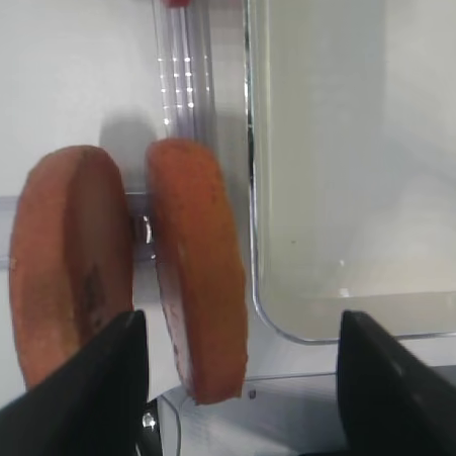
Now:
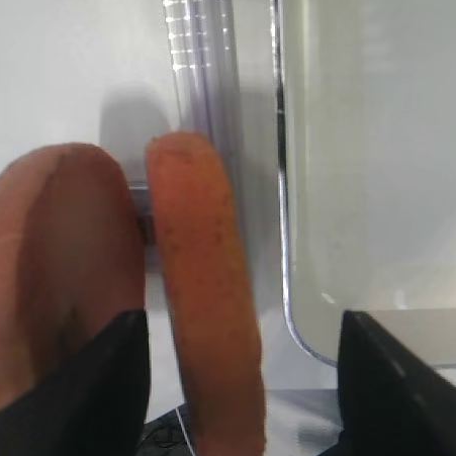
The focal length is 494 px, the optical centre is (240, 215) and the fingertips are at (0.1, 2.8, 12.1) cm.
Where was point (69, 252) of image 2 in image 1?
[91, 223]
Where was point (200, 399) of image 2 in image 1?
[199, 321]
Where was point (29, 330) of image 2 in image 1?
[70, 270]
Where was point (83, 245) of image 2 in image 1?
[99, 222]
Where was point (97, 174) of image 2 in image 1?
[107, 172]
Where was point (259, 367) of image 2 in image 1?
[243, 299]
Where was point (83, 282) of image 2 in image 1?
[99, 250]
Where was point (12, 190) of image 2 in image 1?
[52, 170]
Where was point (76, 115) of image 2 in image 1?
[79, 131]
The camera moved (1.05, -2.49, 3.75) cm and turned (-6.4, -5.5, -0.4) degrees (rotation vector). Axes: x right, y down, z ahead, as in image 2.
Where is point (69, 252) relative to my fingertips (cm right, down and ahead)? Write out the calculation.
Match in image 1: (91, 223)
Lens distortion: small
Without the rotation = (91, 223) rotated by (6.4, 5.5, 0.4) degrees = (141, 167)
Parallax in y = 167 - 252 = -85 px
Pixels from centre = 167 - 215 = -48 px
Depth = (focal length · move down - pixels from centre · move ahead) / parallax = (494 · (-2.49) - (-48) · 3.75) / (-85) = (-1230.06 - (-180)) / (-85) = -1050.06 / (-85) = 12.4 cm
Right of the camera = (x - centre x) · depth / focal length = (69 - 240) · 12.4 / 494 = -4.3 cm
Down from the camera = (y - centre y) · depth / focal length = (252 - 215) · 12.4 / 494 = 0.9 cm
From the fingertips = (right, down, depth) - fingertips = (-4.3, 0.9, 12.4) - (0.1, 2.8, 12.1) = (-4.4, -1.9, 0.3) cm
Between the fingers? maybe
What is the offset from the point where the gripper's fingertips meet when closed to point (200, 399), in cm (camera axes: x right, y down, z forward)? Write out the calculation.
Match in image 1: (199, 321)
Lens distortion: small
Without the rotation = (199, 321) rotated by (6.4, 5.5, 0.4) degrees = (246, 264)
Parallax in y = 264 - 399 = -135 px
Pixels from centre = 264 - 215 = 49 px
Depth = (focal length · move down - pixels from centre · move ahead) / parallax = (494 · (-2.49) - 49 · 3.75) / (-135) = (-1230.06 - 183.75) / (-135) = -1413.81 / (-135) = 10.5 cm
Right of the camera = (x - centre x) · depth / focal length = (200 - 240) · 10.5 / 494 = -0.9 cm
Down from the camera = (y - centre y) · depth / focal length = (399 - 215) · 10.5 / 494 = 3.9 cm
From the fingertips = (right, down, depth) - fingertips = (-0.9, 3.9, 10.5) - (0.1, 2.8, 12.1) = (-1.0, 1.1, -1.6) cm
Between the fingers? yes
